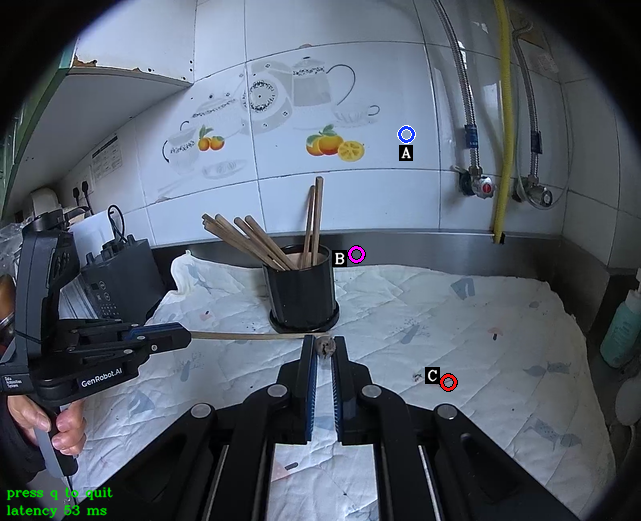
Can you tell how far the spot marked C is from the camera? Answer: 247 millimetres
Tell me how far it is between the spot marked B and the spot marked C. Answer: 267 millimetres
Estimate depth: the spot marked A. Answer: 349 millimetres
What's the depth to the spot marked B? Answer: 434 millimetres
